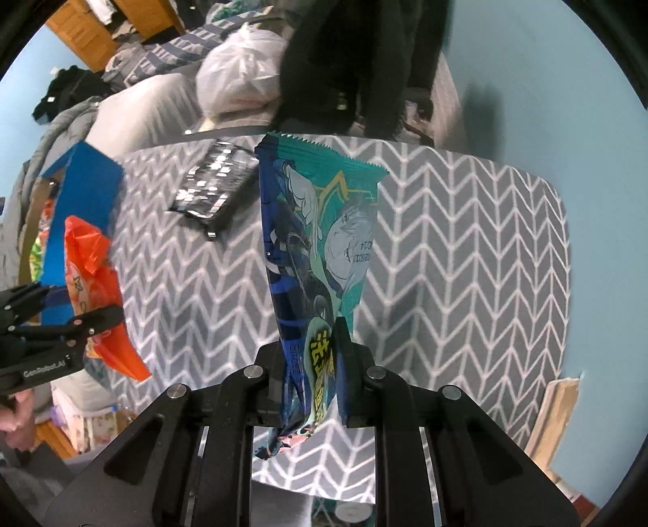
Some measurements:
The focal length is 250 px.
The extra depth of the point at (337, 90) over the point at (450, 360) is seventeen centimetres.
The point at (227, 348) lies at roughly twenty-three centimetres from the camera.
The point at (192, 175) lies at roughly twenty-five centimetres from the camera.
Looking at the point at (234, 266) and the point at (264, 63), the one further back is the point at (264, 63).
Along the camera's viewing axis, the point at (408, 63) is thirty-two centimetres out.
